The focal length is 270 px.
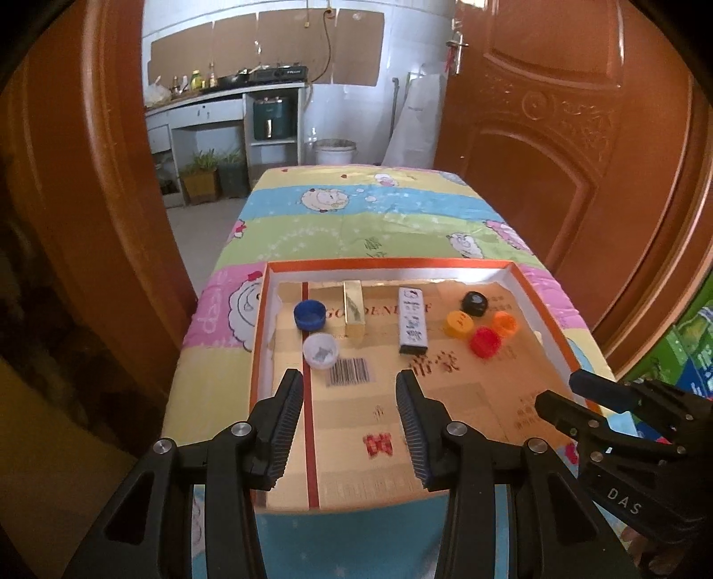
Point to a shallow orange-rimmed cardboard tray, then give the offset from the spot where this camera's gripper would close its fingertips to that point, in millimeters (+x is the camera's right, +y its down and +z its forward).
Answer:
(260, 321), offset (-77, -20, 94)

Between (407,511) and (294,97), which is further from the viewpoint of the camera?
(294,97)

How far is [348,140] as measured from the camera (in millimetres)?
1767

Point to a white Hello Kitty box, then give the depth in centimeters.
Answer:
(412, 322), 25.1 centimeters

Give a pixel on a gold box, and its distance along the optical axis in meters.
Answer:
(354, 308), 0.252 meters

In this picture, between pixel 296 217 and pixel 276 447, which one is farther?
pixel 296 217

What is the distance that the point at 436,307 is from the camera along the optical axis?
284mm

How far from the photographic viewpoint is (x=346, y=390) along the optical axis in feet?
0.69

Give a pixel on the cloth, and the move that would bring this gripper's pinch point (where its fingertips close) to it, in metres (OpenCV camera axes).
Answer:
(366, 214), offset (0.024, -0.178, 0.291)

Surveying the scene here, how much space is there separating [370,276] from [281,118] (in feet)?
5.28

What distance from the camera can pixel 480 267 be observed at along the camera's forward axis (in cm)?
30.8

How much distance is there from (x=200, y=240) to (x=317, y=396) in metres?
1.41

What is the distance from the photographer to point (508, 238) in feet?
1.36

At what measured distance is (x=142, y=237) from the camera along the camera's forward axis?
0.582ft

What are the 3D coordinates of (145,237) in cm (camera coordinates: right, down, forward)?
(-17.5, -5.7, 18.1)

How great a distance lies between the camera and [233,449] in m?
0.07

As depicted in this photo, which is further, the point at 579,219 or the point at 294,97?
the point at 294,97

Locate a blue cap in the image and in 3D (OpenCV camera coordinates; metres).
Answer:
[309,314], at (-0.039, 0.010, 0.253)

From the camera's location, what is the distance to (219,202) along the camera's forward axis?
1590 millimetres

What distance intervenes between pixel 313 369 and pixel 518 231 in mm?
754

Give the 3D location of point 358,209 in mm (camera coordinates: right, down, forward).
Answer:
(12, -156, 434)

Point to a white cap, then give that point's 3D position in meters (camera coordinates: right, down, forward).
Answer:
(320, 351), at (-0.026, 0.039, 0.226)

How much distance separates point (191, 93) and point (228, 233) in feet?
3.18
